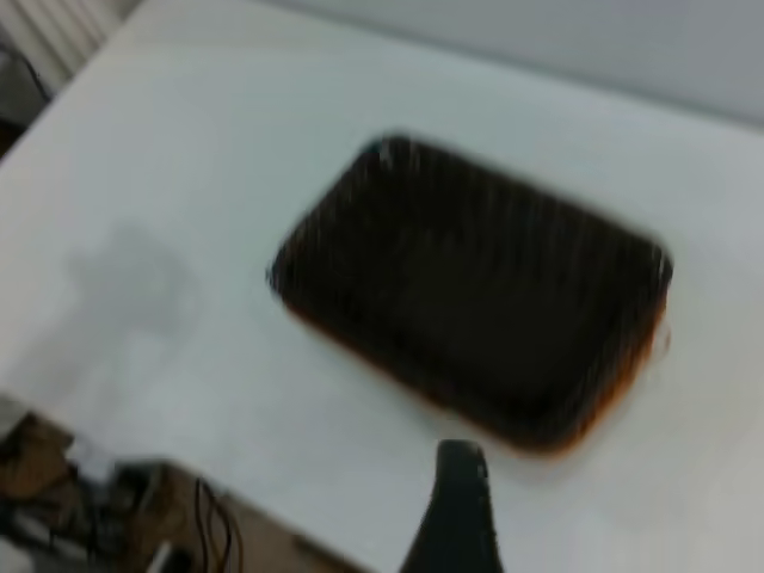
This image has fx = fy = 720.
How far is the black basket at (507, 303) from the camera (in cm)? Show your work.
True span ~ 31.2 cm
Edge pixels: (320, 201), (634, 370)
Span in pixels = sqrt((634 - 320)**2 + (370 - 201)**2) = 357 px
Depth = focal length * true span / span in pixels = 720 * 31.2 / 357 = 62.9 cm
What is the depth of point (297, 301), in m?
0.636
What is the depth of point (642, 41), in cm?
72.3
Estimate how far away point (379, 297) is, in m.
0.713
